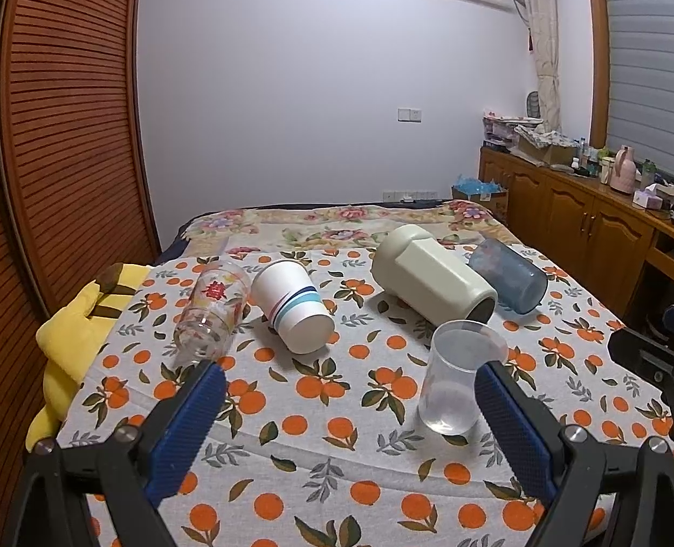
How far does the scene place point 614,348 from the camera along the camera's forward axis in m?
0.120

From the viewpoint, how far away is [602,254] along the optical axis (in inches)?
47.52

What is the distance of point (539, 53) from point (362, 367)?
2.481 metres

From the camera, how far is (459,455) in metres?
0.218

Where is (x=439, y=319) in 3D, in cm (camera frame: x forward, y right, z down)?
(32.6, 10.4, 4.7)

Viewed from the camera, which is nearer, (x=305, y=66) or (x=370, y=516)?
(x=370, y=516)

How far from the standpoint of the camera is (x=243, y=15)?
1599 mm

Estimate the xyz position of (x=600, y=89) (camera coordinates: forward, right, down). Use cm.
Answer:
(131.4, 161.4, -115.0)

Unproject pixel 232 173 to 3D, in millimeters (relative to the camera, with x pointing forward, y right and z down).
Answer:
(2126, -724, -681)

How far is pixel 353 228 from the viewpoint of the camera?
134.3 centimetres

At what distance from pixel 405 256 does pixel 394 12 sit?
222.6 cm

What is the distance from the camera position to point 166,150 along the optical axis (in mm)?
1964

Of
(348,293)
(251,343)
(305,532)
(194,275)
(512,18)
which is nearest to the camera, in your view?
(305,532)

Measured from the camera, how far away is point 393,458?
0.725ft

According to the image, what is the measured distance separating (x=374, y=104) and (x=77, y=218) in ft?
6.274

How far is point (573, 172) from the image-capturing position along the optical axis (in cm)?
151.3

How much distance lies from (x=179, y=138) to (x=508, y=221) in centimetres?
230.0

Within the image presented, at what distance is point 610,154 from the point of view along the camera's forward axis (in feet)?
4.613

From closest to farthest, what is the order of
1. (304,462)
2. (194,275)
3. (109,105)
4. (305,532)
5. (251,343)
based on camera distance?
1. (305,532)
2. (304,462)
3. (251,343)
4. (194,275)
5. (109,105)

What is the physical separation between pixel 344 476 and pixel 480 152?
2.570m

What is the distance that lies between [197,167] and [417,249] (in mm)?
2121

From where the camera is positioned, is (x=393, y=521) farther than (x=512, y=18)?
No

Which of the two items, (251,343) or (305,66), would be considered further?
(305,66)
